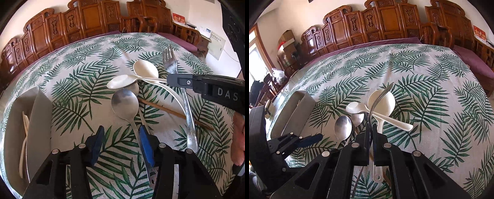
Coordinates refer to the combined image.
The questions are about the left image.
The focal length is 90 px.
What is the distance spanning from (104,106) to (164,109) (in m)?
0.100

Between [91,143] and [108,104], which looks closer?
[91,143]

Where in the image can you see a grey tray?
[38, 122]

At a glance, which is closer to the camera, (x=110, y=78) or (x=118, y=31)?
(x=110, y=78)

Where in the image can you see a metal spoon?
(125,105)

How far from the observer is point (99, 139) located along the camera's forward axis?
0.093 meters

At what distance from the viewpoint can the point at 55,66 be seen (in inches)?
10.43

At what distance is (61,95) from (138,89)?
16.5 centimetres

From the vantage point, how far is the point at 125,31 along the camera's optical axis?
77.7 centimetres

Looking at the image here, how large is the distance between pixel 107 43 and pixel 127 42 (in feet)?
0.277

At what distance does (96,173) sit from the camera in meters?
0.096

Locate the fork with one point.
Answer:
(170, 61)

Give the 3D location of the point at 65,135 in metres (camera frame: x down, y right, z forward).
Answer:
(0.051, -0.092, 0.127)

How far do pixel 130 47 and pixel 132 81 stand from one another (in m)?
0.217

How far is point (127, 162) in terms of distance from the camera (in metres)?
0.105

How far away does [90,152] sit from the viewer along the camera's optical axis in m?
0.068

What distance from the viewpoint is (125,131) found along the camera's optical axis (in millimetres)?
131

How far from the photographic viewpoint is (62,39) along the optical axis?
743 millimetres

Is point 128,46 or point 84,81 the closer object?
point 84,81

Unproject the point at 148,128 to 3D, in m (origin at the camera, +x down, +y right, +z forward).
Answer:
(0.035, 0.038, 0.132)
